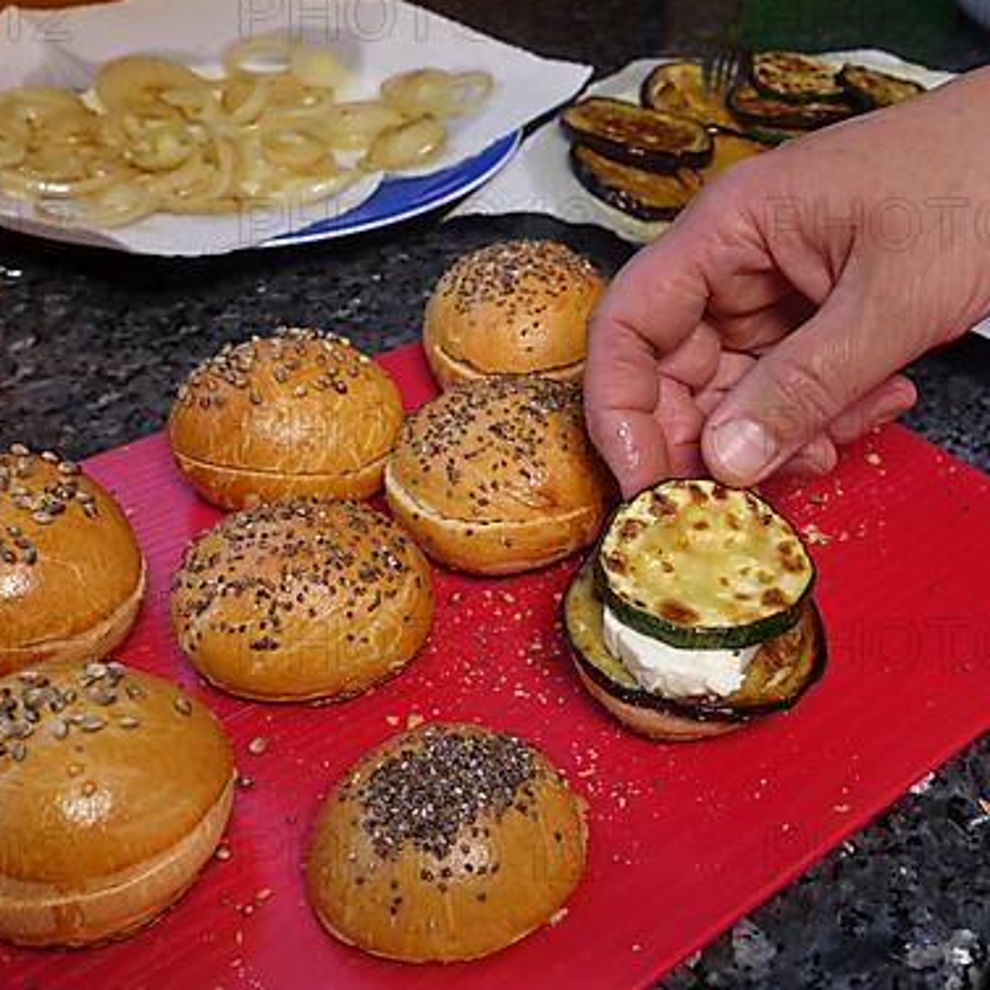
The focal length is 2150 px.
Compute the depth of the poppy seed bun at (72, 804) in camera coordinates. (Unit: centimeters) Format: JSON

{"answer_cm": 47.9}

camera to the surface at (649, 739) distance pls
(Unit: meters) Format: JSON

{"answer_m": 0.533}

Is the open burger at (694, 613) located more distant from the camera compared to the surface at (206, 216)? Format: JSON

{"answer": false}

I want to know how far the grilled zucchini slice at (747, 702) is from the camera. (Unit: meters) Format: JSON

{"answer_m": 0.522}

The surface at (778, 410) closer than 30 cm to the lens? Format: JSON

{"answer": false}

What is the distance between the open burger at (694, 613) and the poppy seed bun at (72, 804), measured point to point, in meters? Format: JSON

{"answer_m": 0.155}

